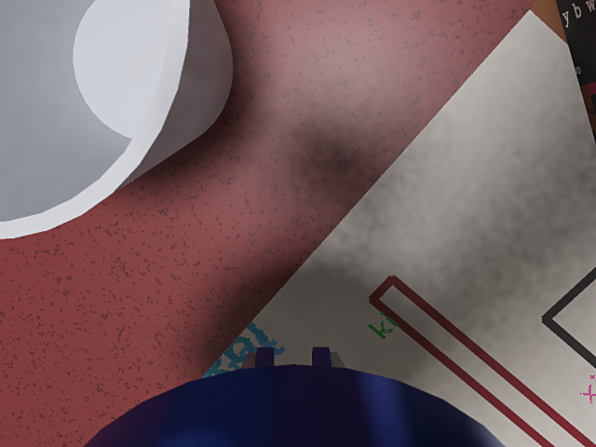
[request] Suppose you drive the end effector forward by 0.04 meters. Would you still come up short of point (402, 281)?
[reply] no
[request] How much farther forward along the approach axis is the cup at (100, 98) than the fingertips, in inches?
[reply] Approx. 1.0 inches.
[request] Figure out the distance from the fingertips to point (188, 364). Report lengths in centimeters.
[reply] The gap is 5.0 centimeters.
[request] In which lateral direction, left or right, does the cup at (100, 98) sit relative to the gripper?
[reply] I'm going with left.
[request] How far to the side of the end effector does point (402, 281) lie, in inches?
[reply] Best guess: 1.5 inches right.
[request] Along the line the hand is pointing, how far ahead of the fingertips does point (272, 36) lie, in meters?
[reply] About 0.025 meters along the axis.
